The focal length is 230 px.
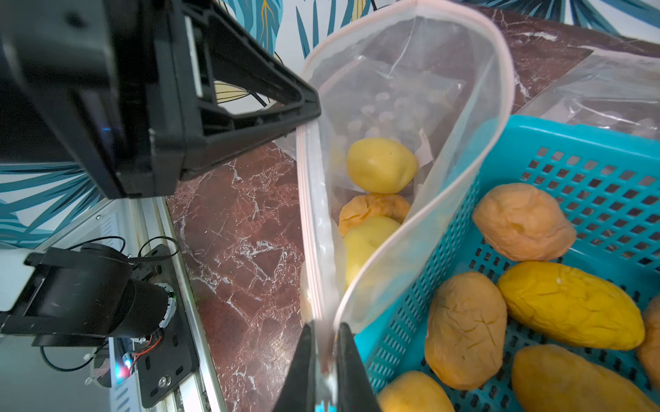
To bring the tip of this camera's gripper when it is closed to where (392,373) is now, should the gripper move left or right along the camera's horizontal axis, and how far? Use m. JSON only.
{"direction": "right", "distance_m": 0.063}

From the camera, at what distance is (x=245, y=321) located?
296 millimetres

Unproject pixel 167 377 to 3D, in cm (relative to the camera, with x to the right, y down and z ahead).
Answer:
(-18.8, 19.7, 27.9)

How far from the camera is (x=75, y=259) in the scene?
0.710ft

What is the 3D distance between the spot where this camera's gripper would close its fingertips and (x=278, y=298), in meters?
0.22

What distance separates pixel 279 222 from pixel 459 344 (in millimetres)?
255

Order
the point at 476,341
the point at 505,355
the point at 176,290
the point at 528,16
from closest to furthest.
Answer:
1. the point at 476,341
2. the point at 505,355
3. the point at 176,290
4. the point at 528,16

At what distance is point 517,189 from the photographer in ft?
0.67

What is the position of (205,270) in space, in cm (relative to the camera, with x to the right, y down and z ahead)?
(-17.9, 9.5, 34.9)

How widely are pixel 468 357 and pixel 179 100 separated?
23.2 cm

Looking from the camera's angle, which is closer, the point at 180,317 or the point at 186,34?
the point at 186,34

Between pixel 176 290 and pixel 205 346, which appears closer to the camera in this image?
pixel 205 346

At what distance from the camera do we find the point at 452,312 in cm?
19.0

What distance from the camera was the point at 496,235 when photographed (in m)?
0.22

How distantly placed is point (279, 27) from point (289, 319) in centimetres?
52.7

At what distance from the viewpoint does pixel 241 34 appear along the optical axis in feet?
0.34

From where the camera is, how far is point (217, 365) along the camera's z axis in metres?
0.28

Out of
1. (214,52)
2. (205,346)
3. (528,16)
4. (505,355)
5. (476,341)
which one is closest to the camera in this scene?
(214,52)

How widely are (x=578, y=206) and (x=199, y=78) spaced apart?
30.6cm

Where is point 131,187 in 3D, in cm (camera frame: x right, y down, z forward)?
(-7.9, -0.6, 9.5)

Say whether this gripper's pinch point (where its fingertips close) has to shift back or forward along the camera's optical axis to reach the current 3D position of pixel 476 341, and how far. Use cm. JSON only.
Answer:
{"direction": "forward", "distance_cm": 8.1}

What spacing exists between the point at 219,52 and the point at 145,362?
367 millimetres

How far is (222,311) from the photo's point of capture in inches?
12.28

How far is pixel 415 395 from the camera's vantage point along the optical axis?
0.17 m

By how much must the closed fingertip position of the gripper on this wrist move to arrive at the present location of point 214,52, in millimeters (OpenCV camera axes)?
(-51, -115, 12)

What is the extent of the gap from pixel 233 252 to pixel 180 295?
0.297 feet

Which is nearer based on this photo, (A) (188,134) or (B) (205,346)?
(A) (188,134)
